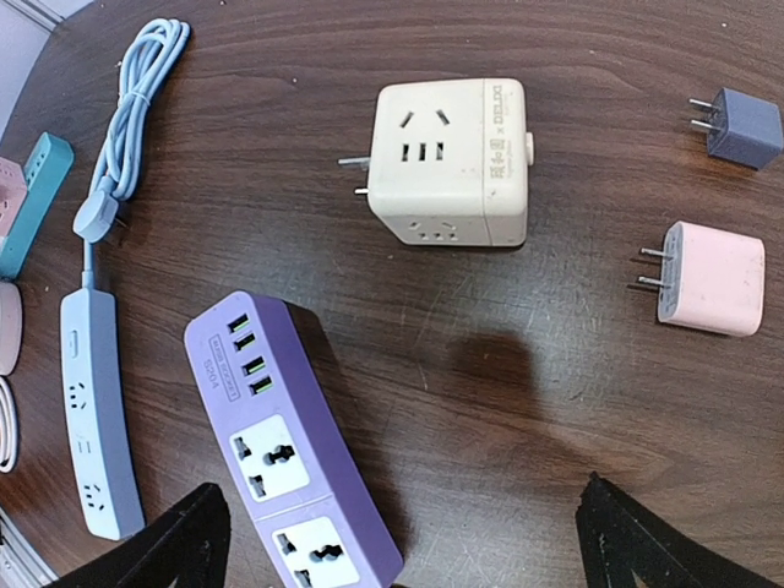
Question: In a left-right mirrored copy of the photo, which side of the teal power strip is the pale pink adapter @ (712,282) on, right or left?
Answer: left

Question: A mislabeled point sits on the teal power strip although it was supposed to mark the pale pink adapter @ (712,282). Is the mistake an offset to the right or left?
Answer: left

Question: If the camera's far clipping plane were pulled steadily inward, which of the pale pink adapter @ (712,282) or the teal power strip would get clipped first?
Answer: the teal power strip

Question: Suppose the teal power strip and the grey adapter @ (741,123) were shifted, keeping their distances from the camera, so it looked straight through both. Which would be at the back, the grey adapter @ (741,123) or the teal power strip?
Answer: the teal power strip

